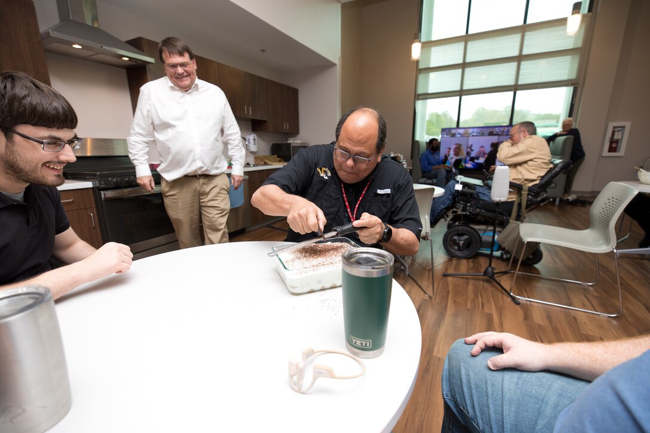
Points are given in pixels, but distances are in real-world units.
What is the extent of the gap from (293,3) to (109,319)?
412 cm

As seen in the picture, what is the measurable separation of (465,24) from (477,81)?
1459 mm

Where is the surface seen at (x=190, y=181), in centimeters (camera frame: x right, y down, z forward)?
(-100, -26, 212)

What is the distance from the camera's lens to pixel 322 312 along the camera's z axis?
0.67 meters

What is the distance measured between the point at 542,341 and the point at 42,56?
3.89 m

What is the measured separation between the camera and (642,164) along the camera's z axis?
6027 mm

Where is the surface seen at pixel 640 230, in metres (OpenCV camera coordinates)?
(4.24, 0.19, 3.83)

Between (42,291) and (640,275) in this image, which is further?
(640,275)

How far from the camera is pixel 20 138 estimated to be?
81cm

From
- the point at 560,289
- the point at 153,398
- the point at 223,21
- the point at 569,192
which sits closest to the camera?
the point at 153,398

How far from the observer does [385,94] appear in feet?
25.0

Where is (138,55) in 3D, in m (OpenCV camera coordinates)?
(-1.69, -1.45, 2.58)

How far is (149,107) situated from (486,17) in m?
8.21

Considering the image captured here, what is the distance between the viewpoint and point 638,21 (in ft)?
18.2

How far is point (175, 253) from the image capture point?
1038 millimetres

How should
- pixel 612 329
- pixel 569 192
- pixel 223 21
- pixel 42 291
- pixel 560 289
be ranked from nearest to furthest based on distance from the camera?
pixel 42 291 → pixel 612 329 → pixel 560 289 → pixel 223 21 → pixel 569 192

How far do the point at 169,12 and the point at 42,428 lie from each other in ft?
12.1

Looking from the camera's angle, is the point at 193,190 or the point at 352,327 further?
the point at 193,190

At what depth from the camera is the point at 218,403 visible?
1.44 feet

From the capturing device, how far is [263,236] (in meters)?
3.86

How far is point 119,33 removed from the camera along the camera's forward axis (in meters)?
2.89

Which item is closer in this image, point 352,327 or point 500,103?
point 352,327

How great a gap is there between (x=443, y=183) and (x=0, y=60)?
6066mm
